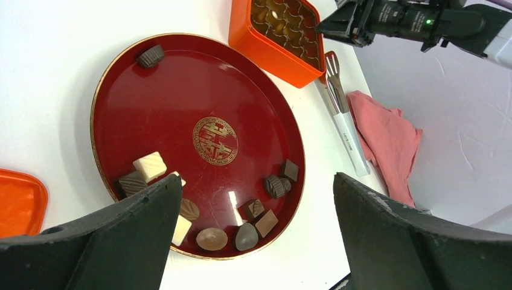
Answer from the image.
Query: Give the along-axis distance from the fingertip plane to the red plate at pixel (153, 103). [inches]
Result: 6.3 inches.
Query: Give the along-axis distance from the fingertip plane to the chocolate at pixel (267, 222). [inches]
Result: 2.4 inches.
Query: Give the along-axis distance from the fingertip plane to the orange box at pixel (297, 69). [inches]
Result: 13.0 inches.
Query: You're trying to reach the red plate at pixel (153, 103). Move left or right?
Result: Left.
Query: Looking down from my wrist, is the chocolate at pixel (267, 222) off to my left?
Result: Nope.
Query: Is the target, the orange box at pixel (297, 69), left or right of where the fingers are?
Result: Right.
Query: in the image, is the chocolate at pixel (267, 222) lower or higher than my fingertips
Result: Lower.
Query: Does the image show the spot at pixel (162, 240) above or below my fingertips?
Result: Below.
